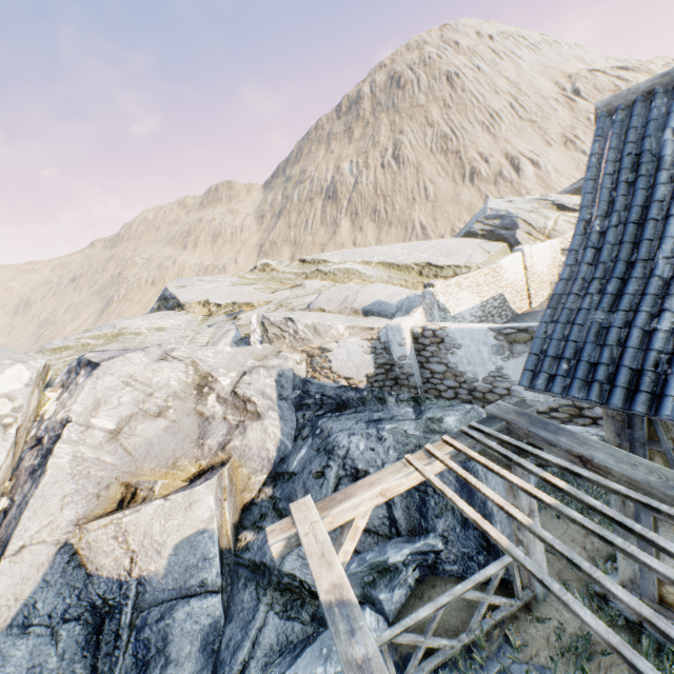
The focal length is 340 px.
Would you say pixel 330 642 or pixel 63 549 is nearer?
pixel 330 642

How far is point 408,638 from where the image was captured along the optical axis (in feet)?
13.9

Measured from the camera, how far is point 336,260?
67.6 ft

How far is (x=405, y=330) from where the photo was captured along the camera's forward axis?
9.34 meters

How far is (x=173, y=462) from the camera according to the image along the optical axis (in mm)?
7367

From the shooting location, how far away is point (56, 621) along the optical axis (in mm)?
5203

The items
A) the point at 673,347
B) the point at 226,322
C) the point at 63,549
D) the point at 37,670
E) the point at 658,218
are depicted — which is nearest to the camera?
the point at 673,347

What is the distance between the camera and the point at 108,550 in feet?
19.1

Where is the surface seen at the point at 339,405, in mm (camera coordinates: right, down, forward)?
(67, 1743, 8516)

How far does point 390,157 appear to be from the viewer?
6212 cm

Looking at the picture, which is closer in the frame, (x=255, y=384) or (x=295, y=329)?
(x=255, y=384)

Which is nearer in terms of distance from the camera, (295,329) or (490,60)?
(295,329)

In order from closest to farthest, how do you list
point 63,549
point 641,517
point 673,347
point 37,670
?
point 673,347, point 641,517, point 37,670, point 63,549

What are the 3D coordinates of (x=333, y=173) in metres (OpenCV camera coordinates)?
(-0.76, -33.89, 69.75)

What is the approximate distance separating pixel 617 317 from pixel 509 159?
58543mm

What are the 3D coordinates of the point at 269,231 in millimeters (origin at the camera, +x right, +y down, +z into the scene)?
(-14991, -23358, 74375)

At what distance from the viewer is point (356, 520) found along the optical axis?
372 cm

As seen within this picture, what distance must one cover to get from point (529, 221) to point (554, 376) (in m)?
21.5

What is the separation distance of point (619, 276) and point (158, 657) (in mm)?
8220

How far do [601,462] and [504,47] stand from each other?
9505 centimetres

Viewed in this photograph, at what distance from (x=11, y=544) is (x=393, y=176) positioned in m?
64.2

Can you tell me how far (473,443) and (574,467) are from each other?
42.9 inches

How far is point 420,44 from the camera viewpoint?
253ft
